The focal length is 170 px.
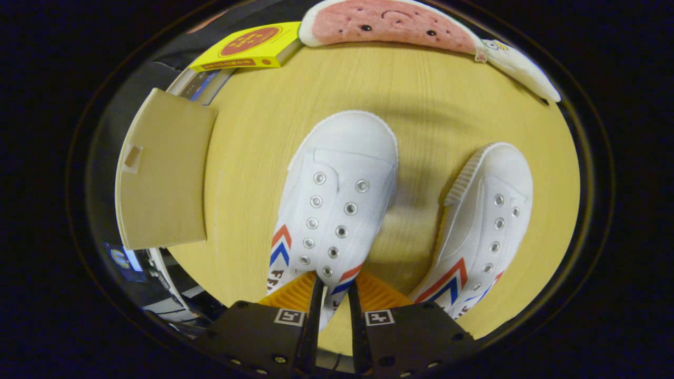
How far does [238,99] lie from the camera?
0.667 ft

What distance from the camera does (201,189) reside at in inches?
7.97

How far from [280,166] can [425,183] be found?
5.59 inches

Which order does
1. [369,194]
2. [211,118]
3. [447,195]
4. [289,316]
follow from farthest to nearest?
1. [211,118]
2. [447,195]
3. [369,194]
4. [289,316]

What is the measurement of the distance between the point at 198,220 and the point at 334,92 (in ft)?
0.941

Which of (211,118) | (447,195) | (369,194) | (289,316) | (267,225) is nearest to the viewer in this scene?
(289,316)

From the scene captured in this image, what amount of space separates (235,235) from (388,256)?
0.185 metres

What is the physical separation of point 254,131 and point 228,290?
11.31 inches

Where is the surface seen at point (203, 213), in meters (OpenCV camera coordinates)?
(-0.222, 0.036, 0.202)

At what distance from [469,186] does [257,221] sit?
212mm

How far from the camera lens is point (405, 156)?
138 mm

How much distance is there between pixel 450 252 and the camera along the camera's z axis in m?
0.110

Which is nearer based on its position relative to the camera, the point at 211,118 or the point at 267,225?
the point at 267,225

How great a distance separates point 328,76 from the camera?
166mm

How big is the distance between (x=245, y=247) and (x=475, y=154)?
0.279m

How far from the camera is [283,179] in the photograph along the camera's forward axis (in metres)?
0.166

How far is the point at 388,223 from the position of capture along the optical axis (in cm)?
13.9

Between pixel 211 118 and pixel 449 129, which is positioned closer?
pixel 449 129

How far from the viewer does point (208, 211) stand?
198mm

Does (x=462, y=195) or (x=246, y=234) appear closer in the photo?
(x=462, y=195)

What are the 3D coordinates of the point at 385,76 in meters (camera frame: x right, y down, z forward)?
(0.051, -0.160, 0.149)

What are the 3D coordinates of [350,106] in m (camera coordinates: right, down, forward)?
(0.009, -0.105, 0.155)

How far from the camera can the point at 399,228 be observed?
13.6cm
